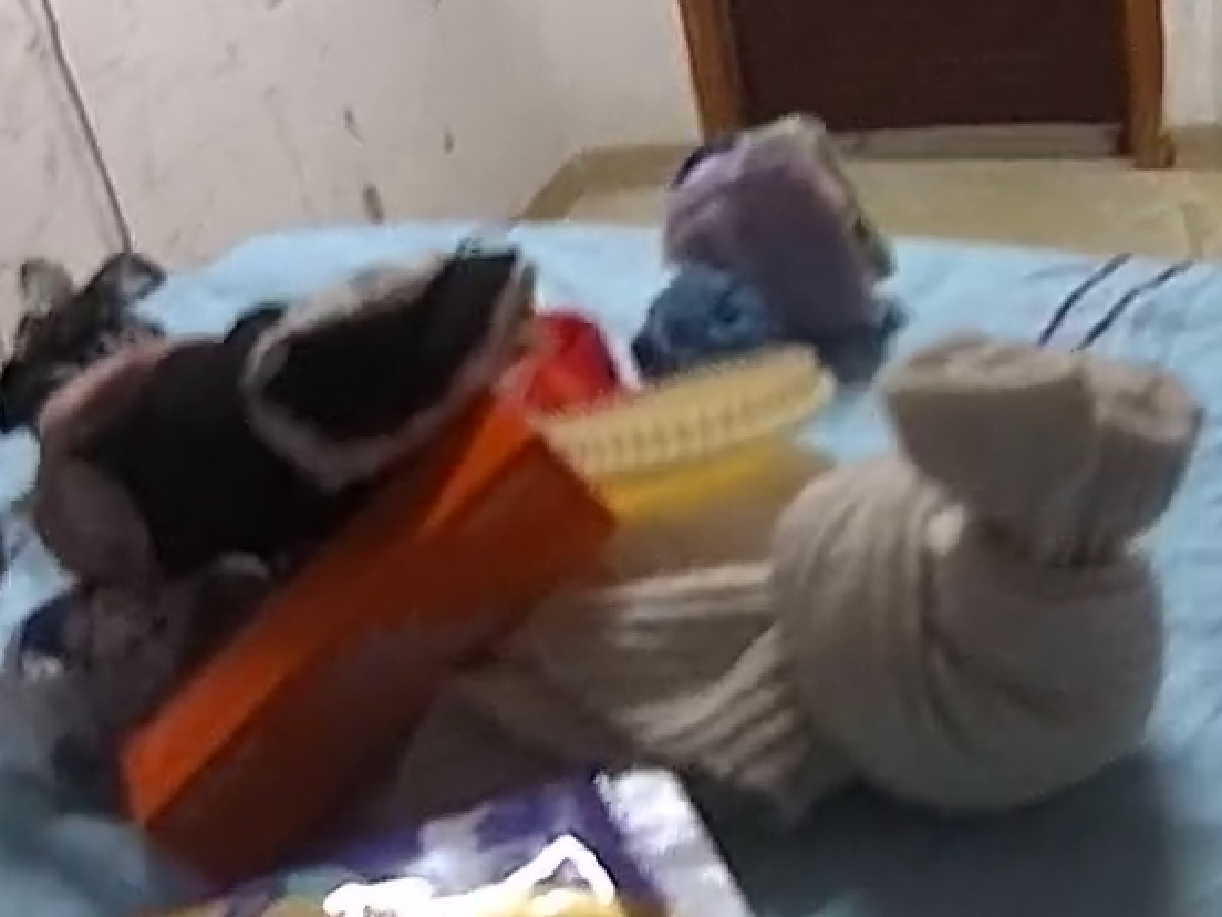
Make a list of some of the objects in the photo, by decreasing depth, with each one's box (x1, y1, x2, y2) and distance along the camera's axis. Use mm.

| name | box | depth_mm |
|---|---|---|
| purple cloth | [662, 117, 886, 352] | 320 |
| yellow plastic basket | [540, 348, 832, 523] | 241 |
| orange box | [122, 399, 615, 884] | 213 |
| beige cloth bundle | [407, 339, 1202, 817] | 184 |

